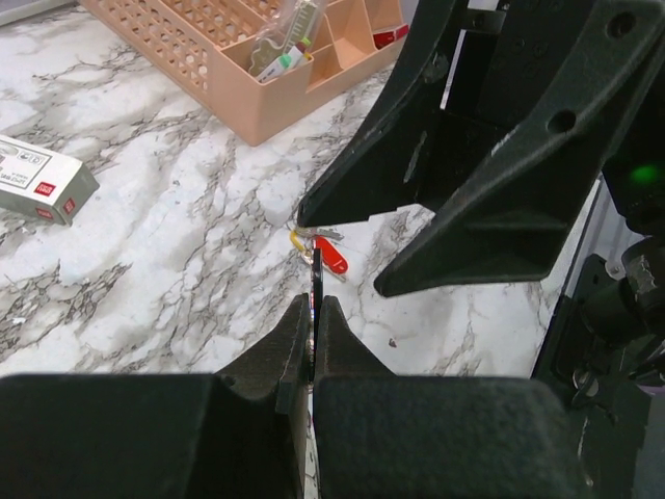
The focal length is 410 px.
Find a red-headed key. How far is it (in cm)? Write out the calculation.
Position in the image: (334, 259)
Edge pixels: (314, 237), (344, 272)
Apparent size = √((344 − 314)² + (272 − 237)²) = 46 px
Physical size ≈ 5.0 cm
Distance from the camera = focal length × physical size / apparent size = 410 × 5.0 / 46 = 44.6 cm
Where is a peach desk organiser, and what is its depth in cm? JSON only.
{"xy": [200, 41], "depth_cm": 42.0}
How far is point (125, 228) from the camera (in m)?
0.385
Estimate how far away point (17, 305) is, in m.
0.327
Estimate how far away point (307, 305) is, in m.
0.136
